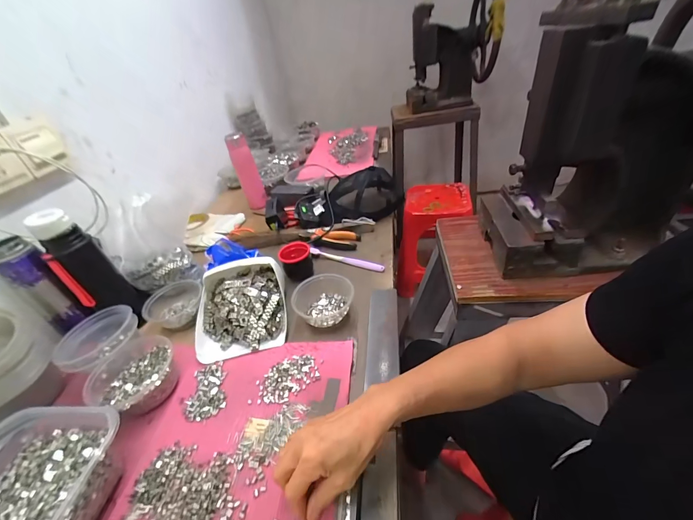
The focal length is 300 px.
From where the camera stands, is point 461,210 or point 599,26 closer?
point 599,26

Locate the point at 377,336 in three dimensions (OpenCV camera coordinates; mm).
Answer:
(51, 123, 488)

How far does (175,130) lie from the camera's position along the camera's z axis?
107.8 centimetres

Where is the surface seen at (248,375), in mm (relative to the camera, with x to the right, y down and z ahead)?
(-150, 178, 467)

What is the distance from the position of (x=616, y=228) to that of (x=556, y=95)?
27.4 cm

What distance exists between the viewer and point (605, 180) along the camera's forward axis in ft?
1.71

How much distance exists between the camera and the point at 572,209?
59.5cm

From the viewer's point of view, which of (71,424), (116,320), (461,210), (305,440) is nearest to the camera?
(305,440)

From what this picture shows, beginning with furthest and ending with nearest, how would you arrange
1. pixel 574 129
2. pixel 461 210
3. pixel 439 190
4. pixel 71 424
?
1. pixel 439 190
2. pixel 461 210
3. pixel 574 129
4. pixel 71 424

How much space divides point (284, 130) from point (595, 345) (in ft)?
4.47

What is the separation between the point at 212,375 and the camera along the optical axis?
0.47 meters

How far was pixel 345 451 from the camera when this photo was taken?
292mm

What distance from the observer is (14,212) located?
52.6 cm

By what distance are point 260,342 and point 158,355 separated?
0.510 feet

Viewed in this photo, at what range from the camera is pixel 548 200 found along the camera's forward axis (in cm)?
53.9

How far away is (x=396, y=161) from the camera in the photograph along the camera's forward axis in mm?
1013

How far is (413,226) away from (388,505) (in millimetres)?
1112

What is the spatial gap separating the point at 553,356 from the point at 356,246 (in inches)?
17.16

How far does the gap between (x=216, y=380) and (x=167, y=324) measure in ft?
0.58

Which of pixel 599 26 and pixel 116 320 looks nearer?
pixel 599 26

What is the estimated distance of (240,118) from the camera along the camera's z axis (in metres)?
1.24

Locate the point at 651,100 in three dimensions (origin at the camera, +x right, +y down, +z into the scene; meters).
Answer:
(0.438, -0.230, 0.437)

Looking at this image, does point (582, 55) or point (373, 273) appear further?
point (373, 273)
